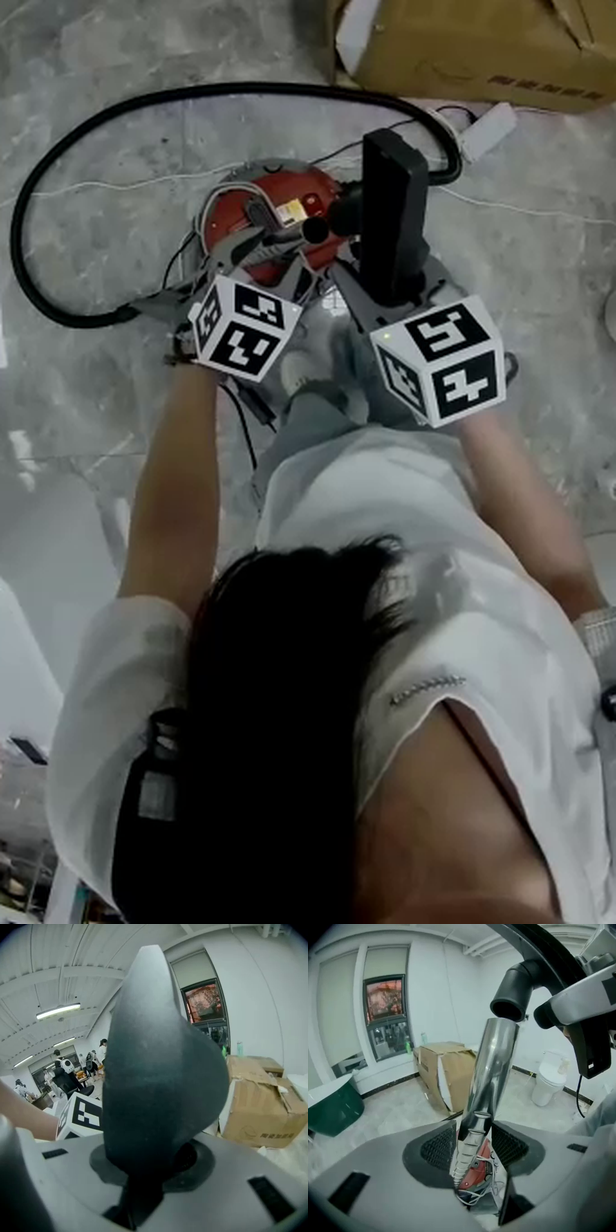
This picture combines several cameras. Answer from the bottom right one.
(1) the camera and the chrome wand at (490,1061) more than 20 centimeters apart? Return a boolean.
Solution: false
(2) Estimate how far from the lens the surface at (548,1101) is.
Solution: 80.4 centimeters
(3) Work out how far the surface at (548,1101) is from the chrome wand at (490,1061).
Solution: 130.5 centimeters
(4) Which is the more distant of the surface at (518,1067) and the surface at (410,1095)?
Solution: the surface at (518,1067)
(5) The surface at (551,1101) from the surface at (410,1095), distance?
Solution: 203.3 centimeters
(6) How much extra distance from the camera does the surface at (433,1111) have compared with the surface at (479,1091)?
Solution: 94.4 centimeters
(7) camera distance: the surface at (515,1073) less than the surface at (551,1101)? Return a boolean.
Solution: false
